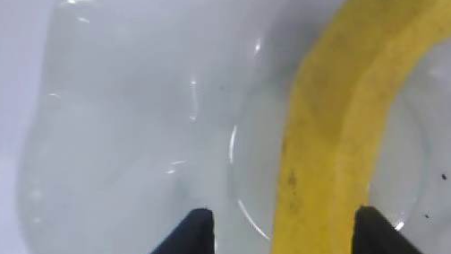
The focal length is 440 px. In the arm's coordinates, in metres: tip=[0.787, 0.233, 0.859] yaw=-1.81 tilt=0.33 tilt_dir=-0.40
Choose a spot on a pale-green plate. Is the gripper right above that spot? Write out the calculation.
Pale-green plate: at (124, 102)
Going straight down, the gripper lands at: (276, 203)
Error right in the picture ~ -0.058 m
Error up in the picture ~ 0.037 m
Picture right, in the arm's axes = (cos(yaw), sin(yaw)) = (cos(-1.81), sin(-1.81)) = (-0.237, -0.972)
Picture up, in the arm's axes = (-sin(yaw), cos(yaw)) = (0.972, -0.237)
Move = error right * picture right + error up * picture up = -0.058 * (-0.237, -0.972) + 0.037 * (0.972, -0.237) = (0.050, 0.048) m
Target = tip + move = (0.787, 0.233) + (0.050, 0.048) = (0.837, 0.281) m
Length of the move = sqrt(0.050**2 + 0.048**2) = 0.069 m
Lined up (within 0.02 m)? 0.069 >= 0.02, so no
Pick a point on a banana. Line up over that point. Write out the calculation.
Banana: at (347, 129)
Going straight down, the gripper lands at: (276, 203)
Error right in the picture ~ 0.025 m
Error up in the picture ~ 0.028 m
Picture right, in the arm's axes = (cos(yaw), sin(yaw)) = (cos(-1.81), sin(-1.81)) = (-0.237, -0.972)
Picture up, in the arm's axes = (-sin(yaw), cos(yaw)) = (0.972, -0.237)
Move = error right * picture right + error up * picture up = 0.025 * (-0.237, -0.972) + 0.028 * (0.972, -0.237) = (0.021, -0.031) m
Target = tip + move = (0.787, 0.233) + (0.021, -0.031) = (0.808, 0.202) m
Length of the move = sqrt(0.021**2 + (-0.031)**2) = 0.037 m
Already lined up (within 0.02 m)? 0.037 >= 0.02, so no
